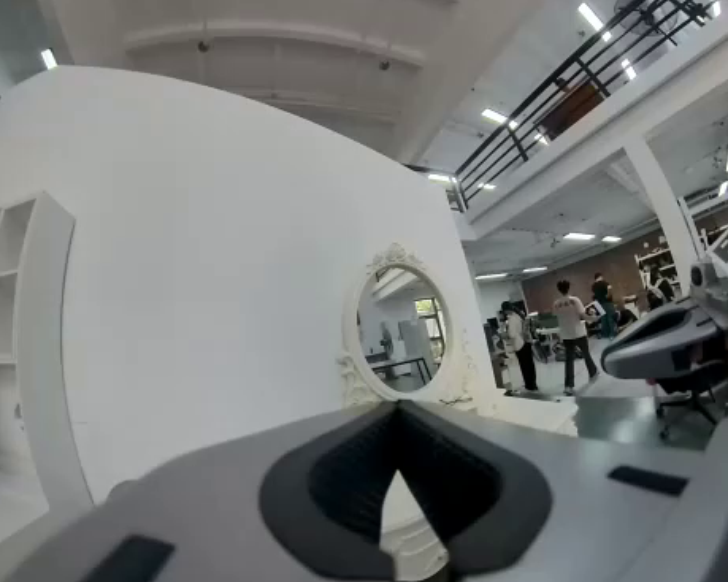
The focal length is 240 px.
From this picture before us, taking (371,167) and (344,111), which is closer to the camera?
(371,167)

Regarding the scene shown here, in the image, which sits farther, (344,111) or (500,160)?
(344,111)

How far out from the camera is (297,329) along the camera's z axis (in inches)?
35.85

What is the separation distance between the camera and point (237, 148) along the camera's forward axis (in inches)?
39.39

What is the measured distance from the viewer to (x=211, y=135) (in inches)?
38.36

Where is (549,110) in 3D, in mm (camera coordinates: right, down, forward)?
(2433, -2466, 2176)

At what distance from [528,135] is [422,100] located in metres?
2.196

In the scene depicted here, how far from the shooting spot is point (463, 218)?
3659mm

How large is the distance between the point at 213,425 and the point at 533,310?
6.816 metres

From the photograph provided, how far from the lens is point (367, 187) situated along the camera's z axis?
116.7cm

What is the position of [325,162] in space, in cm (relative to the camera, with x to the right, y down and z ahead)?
(-20.3, -65.1, 113.1)

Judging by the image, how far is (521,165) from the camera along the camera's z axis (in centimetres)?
253.2

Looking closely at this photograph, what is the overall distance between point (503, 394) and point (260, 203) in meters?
1.371

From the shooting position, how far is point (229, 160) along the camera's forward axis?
3.197 feet

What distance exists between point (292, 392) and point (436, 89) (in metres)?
4.852

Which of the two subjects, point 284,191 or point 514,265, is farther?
point 514,265

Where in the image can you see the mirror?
(400,329)

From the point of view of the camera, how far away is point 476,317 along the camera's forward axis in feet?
3.860
